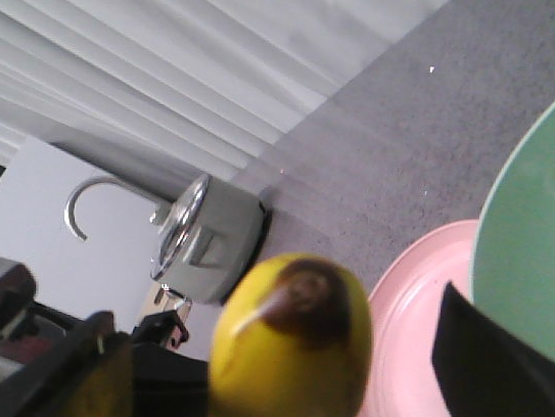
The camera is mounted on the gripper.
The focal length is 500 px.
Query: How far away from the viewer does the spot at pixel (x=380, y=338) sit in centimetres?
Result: 44.9
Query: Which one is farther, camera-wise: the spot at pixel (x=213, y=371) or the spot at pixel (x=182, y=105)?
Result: spot at pixel (x=182, y=105)
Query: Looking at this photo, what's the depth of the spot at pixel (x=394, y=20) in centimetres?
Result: 78.9
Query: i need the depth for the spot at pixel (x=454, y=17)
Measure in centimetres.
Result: 67.2
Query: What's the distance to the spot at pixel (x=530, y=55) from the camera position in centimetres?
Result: 48.0
